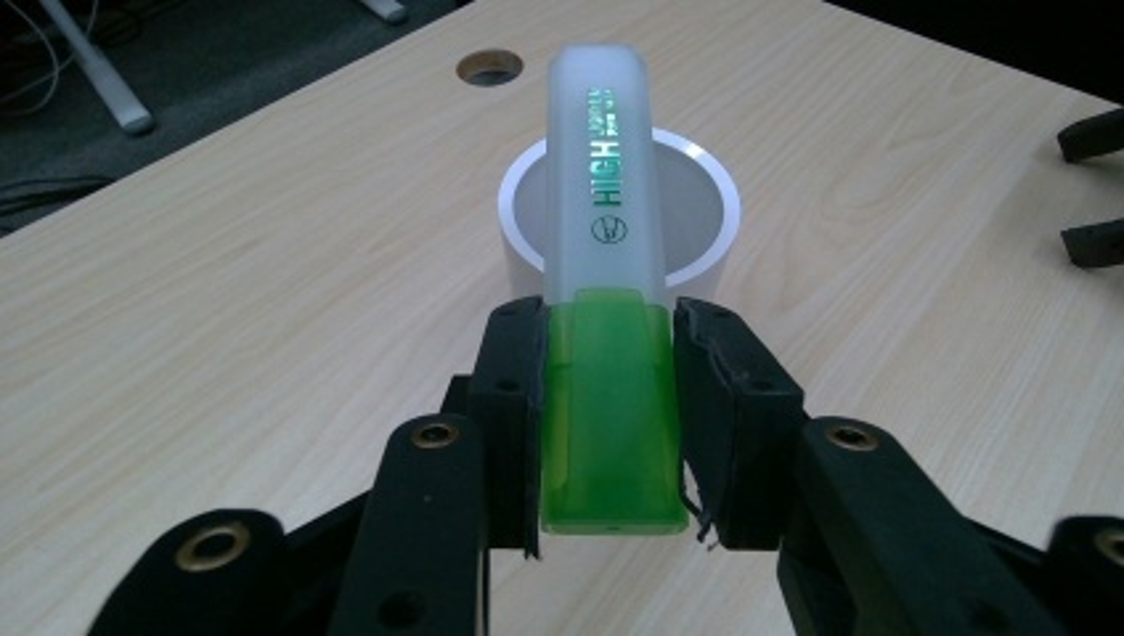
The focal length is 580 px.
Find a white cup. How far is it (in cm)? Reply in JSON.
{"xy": [701, 205], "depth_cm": 22.2}
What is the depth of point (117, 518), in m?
0.238
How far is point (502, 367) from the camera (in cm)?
8.1
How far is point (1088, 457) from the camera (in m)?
0.247
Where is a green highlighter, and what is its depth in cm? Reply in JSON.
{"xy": [611, 412], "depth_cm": 8.3}
